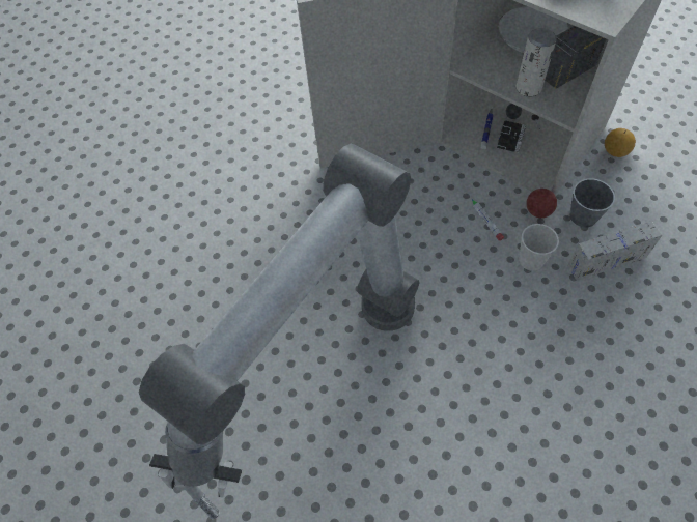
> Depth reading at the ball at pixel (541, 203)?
1.31 meters
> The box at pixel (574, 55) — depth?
1.19 meters
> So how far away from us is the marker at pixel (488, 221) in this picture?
1.35 meters
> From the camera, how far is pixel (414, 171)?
1.45 meters
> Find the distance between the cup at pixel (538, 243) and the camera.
1.29 meters
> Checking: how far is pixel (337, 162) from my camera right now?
0.82 meters
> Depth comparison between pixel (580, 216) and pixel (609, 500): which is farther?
pixel (580, 216)
